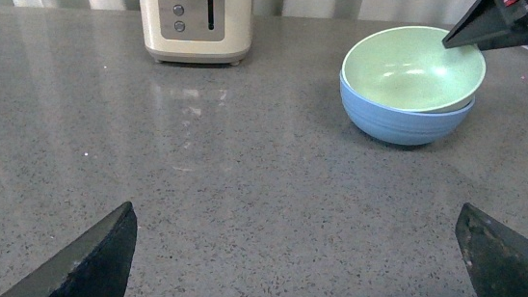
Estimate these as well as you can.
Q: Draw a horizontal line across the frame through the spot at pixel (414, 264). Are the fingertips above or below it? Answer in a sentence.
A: In the frame, the fingertips are above the spot at pixel (414, 264).
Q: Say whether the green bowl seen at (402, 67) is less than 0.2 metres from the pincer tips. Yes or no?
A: No
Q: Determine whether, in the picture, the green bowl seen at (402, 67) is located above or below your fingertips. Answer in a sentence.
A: The green bowl seen at (402, 67) appears above the fingertips in the picture.
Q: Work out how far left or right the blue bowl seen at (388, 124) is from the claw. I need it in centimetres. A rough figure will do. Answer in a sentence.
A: The arm's lateral step to align the jaws with the blue bowl seen at (388, 124) is 11 centimetres to the right.
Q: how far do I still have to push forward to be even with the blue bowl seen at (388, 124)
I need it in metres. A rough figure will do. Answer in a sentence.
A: Looking down the gripper's axis, the fingertips are behind the blue bowl seen at (388, 124) by 0.24 metres.
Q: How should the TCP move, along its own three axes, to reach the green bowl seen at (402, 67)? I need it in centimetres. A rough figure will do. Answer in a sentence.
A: In the gripper's own frame, the offset from the fingertips to the green bowl seen at (402, 67) is 16 centimetres to the right, 8 centimetres down and 35 centimetres forward.
